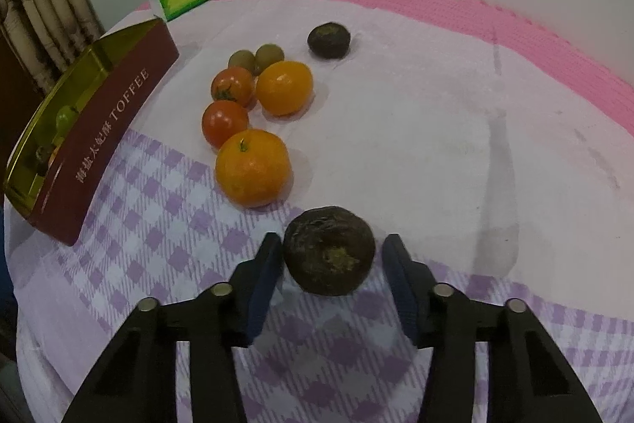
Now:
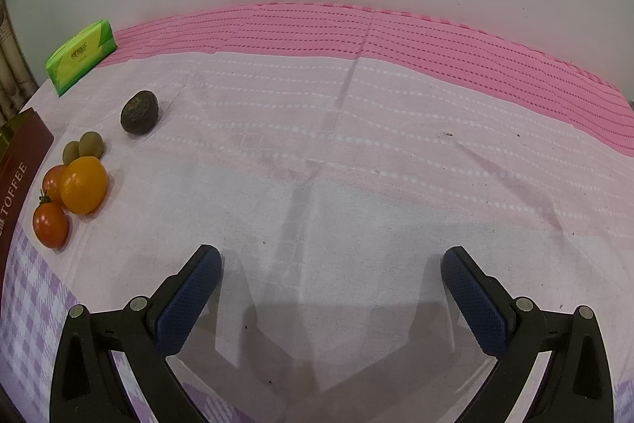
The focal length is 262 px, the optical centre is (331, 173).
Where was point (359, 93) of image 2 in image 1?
[505, 71]
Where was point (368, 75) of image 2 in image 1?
[507, 59]
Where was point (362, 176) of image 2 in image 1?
[522, 125]
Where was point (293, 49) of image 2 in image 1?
[444, 23]
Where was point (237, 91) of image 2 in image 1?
[415, 45]
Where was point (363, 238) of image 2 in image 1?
[530, 161]
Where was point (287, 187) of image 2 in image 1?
[482, 121]
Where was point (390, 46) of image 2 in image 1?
[512, 40]
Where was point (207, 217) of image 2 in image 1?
[431, 130]
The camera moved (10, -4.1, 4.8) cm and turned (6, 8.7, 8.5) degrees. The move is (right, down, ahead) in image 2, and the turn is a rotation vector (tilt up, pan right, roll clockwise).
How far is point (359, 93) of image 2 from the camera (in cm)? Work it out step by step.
Same point in image 1: (505, 71)
Lens distortion: too large to triangulate
Depth by eye ≈ 17.9 cm
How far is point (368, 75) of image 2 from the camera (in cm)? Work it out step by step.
Same point in image 1: (507, 59)
Lens distortion: too large to triangulate
Depth by eye ≈ 19.3 cm
